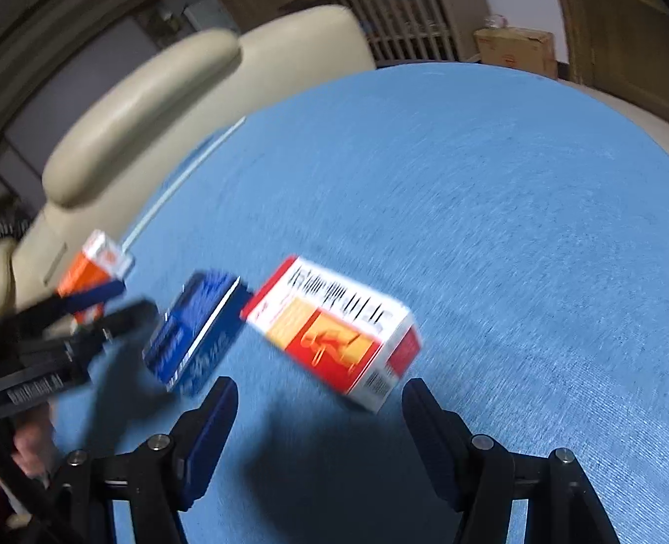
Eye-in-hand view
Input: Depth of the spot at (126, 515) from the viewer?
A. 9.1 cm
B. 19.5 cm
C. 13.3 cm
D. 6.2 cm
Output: C. 13.3 cm
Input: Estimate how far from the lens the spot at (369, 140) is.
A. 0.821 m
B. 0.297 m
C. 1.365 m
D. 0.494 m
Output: B. 0.297 m
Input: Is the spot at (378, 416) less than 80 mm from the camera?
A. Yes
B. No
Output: B. No
